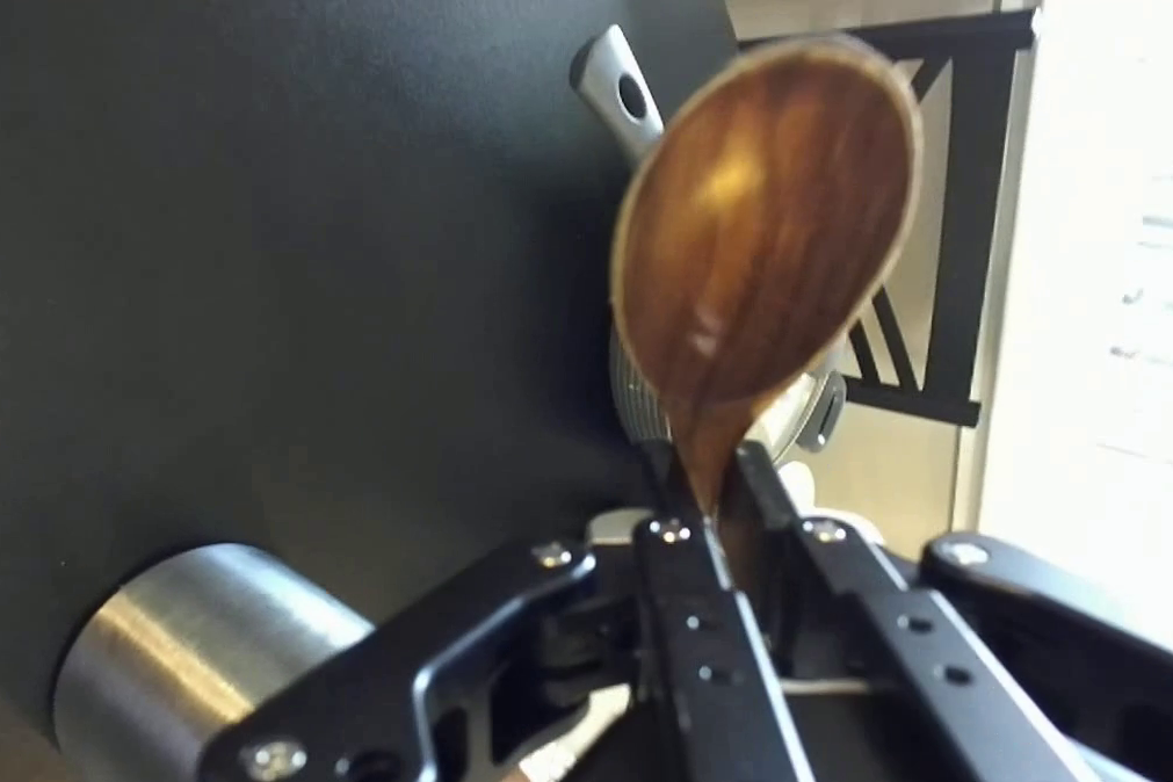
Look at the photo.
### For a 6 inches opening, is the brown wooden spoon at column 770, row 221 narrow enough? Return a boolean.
true

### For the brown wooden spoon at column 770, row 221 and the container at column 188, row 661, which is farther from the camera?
The container is further.

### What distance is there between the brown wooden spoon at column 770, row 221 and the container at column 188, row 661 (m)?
Estimated: 0.305 meters.

